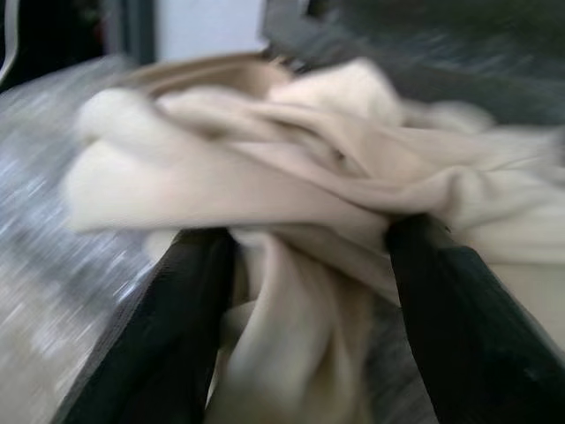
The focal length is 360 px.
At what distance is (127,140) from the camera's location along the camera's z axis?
7.8 centimetres

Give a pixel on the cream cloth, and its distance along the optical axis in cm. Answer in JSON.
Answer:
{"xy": [291, 177], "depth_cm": 7.8}

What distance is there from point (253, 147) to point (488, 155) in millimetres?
70

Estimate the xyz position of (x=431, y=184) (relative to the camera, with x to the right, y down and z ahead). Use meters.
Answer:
(0.036, -0.006, 0.087)

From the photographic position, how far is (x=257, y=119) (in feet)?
0.309

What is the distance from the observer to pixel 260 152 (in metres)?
0.082

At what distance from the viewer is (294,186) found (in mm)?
76

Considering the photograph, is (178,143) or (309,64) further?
(309,64)

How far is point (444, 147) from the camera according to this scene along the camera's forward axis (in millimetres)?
101

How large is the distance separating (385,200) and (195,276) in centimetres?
4.5

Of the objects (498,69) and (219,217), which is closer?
(219,217)

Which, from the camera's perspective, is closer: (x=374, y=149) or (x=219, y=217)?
(x=219, y=217)

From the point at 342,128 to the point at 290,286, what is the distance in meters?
0.045

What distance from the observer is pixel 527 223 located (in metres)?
0.096

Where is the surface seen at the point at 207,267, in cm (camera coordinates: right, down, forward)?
(-1.4, 1.1, 6.7)

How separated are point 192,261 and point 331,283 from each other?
0.035m

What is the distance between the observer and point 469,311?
0.060 m

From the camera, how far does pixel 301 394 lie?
0.223ft
